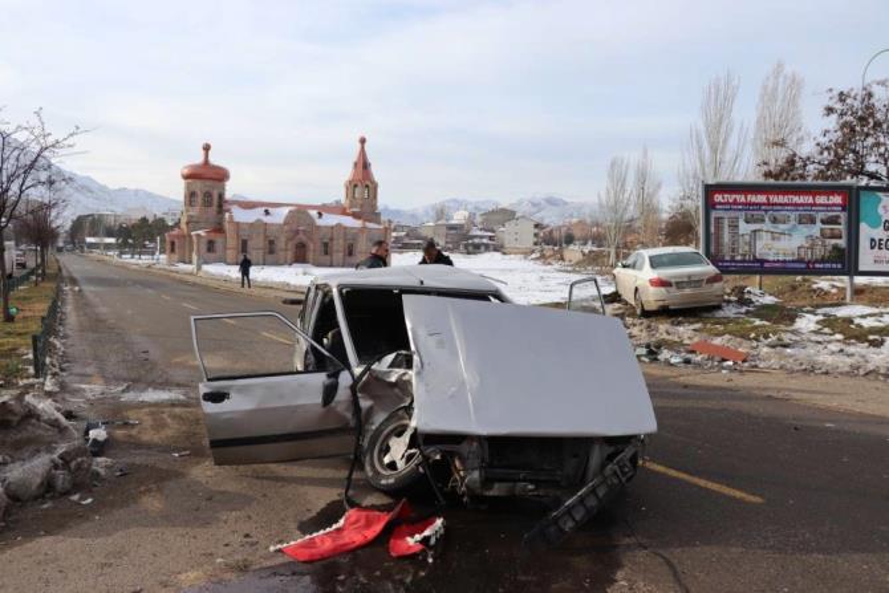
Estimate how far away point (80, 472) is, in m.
5.680
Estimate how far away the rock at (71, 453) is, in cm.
578.1
